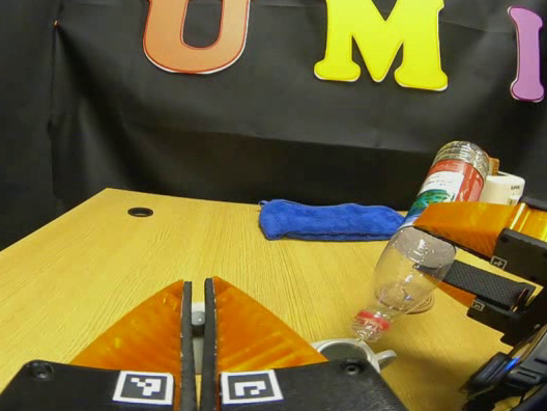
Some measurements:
1. Which sits further from the lens, pixel 177,90 or pixel 16,244?
Pixel 177,90
2. Report the depth value at pixel 460,53. Round it. Say it as you would aloud.
Sixty-six centimetres
3. How far does the camera sit from pixel 55,170? Round it. Say it as you would aloud.
Seventy-seven centimetres
4. Pixel 344,321 vs pixel 311,83: is the first one farther from the camera? Return a boolean.
False
5. Camera-to-pixel 230,164 range? Round it. Say it as you would aloud.
Seventy-seven centimetres
